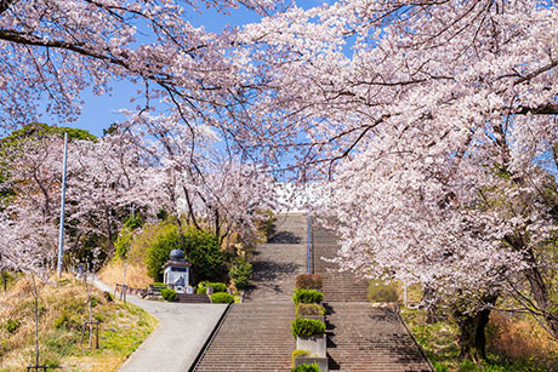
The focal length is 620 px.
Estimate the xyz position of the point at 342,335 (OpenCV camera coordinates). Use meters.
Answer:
(2.06, 4.81, 19.54)

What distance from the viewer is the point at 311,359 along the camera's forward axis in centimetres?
1481

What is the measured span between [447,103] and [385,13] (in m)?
1.61

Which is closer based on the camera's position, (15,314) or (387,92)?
(387,92)

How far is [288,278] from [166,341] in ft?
45.6

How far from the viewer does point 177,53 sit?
7772 millimetres

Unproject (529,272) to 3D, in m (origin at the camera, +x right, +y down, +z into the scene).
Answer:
(4.93, 1.69, 11.82)

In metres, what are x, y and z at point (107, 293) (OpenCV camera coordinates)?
(-6.40, 4.05, 23.21)

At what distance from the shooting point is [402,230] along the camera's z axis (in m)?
15.0

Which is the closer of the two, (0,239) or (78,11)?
(78,11)

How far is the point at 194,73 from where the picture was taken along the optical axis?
310 inches

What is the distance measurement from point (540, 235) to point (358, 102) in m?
4.99

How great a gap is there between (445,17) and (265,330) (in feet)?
46.0

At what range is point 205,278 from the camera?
3351 centimetres

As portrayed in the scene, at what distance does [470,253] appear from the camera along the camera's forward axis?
13.2m

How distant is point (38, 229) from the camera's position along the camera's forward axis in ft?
115

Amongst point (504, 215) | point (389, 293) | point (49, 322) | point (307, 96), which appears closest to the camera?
point (307, 96)

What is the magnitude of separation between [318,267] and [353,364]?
707 inches

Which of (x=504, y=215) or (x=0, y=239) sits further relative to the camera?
(x=0, y=239)

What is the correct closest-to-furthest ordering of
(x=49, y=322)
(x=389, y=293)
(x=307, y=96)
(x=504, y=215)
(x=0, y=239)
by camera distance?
1. (x=307, y=96)
2. (x=504, y=215)
3. (x=0, y=239)
4. (x=49, y=322)
5. (x=389, y=293)

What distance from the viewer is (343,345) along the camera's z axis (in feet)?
60.7

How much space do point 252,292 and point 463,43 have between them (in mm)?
23079

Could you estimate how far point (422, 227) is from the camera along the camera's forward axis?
13857mm
